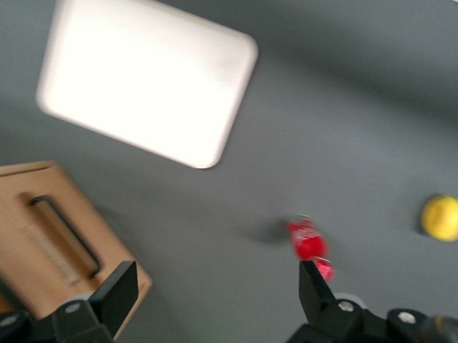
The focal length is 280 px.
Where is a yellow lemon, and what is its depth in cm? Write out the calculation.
Pixel: (439, 214)
Endpoints: (439, 196), (439, 239)
Span in pixels = 239 - 196 = 43 px
Real span: about 8.5 cm
Distance = focal length * real span / span in pixels = 280 * 8.5 / 43 = 55.3 cm
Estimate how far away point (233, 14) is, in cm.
51.5
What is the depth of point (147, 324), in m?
0.635
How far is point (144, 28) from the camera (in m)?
0.528
